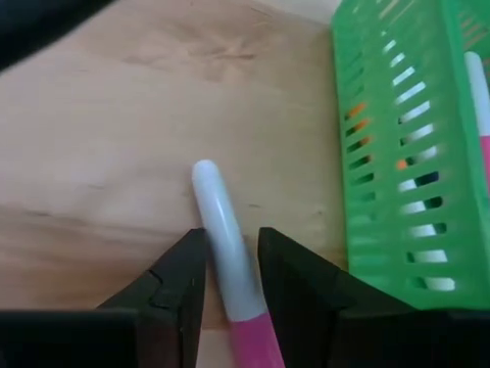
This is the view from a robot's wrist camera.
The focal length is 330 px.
Prompt: Suppose the green basket at x=434, y=251 gets flicked horizontally so it crosses the whole picture before leaving. Does it go left or right?
Response: Left.

Prompt: With sorted(objs, key=lambda o: -o.x), would the green basket at x=434, y=251 appear before or after a detection at the image's centre column?
Response: Before.

